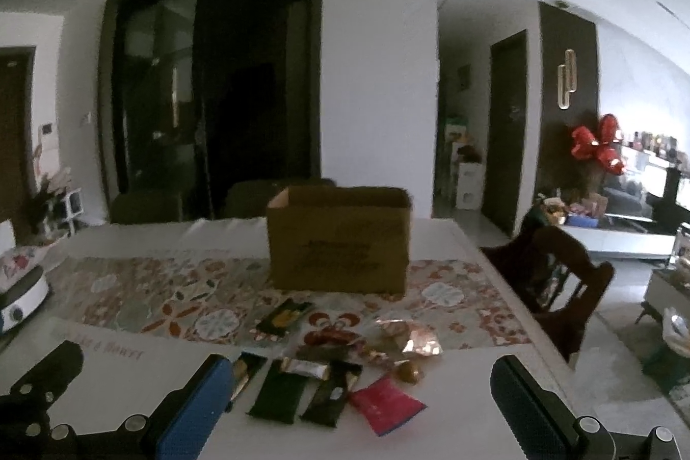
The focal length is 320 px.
If a camera's view just spans the brown cardboard box seen at x=333, y=239, would the dark green packet seen at x=327, y=403 at that same distance fit inside it too?
yes
Which is more likely to get stuck when fed through a small hole, the brown cardboard box seen at x=333, y=239 or the dark green packet seen at x=327, y=403?
the brown cardboard box
